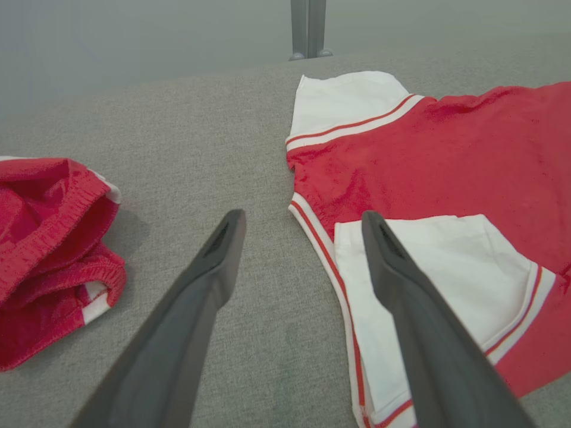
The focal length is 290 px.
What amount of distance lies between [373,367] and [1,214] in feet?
0.85

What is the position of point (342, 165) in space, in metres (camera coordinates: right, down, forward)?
(0.050, -0.043, 0.255)

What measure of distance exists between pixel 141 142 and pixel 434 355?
0.33 m

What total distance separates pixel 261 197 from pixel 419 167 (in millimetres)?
146

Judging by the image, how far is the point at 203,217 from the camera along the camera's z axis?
24.8 cm

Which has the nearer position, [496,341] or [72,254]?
[496,341]

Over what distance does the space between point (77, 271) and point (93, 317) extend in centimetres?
3.2

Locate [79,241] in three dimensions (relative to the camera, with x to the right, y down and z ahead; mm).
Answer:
(-144, 19, 203)

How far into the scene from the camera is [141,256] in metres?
0.23

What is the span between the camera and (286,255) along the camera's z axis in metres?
0.23

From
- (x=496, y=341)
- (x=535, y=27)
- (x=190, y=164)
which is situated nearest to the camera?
(x=496, y=341)

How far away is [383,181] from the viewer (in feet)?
0.82

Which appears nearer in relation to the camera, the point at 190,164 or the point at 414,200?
the point at 414,200

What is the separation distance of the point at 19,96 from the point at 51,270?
71.2 cm

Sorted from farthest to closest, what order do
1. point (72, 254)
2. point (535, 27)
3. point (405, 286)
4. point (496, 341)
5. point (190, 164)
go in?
point (535, 27) → point (190, 164) → point (72, 254) → point (496, 341) → point (405, 286)

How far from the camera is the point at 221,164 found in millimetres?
280

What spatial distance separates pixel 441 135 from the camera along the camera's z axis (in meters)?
0.28

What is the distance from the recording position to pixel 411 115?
11.54 inches

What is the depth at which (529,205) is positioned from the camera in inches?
9.13

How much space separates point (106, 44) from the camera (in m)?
0.60

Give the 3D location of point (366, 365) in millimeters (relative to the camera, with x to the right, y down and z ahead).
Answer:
(49, 91, 175)

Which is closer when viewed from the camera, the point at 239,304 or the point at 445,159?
the point at 239,304

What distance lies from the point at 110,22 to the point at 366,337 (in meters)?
0.73
